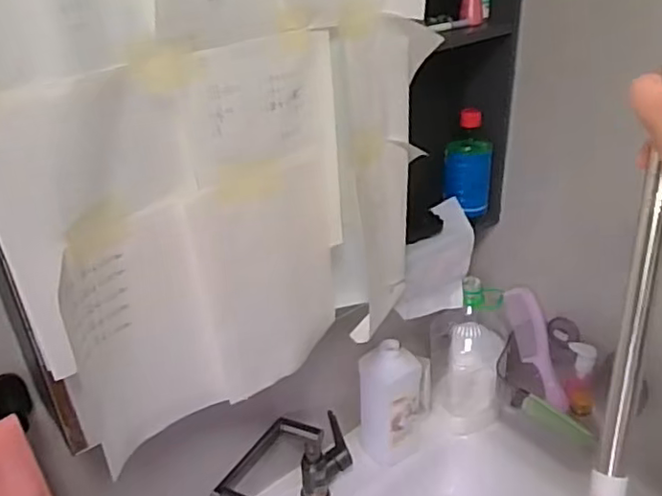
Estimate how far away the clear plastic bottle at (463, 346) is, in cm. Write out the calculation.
Edge pixels: (468, 277), (468, 434)
Actual span ≈ 27.6 cm
Apparent span = 434 - 277 = 157 px
Focal length ≈ 620 px
Distance from the camera = focal length × actual span / apparent span = 620 × 27.6 / 157 = 109.0 cm
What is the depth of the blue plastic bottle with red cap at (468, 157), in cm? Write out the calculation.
Edge pixels: (473, 108), (468, 218)
Actual span ≈ 17.1 cm
Apparent span = √((473 - 468)² + (218 - 108)²) = 110 px
Distance from the camera = focal length × actual span / apparent span = 620 × 17.1 / 110 = 96.4 cm
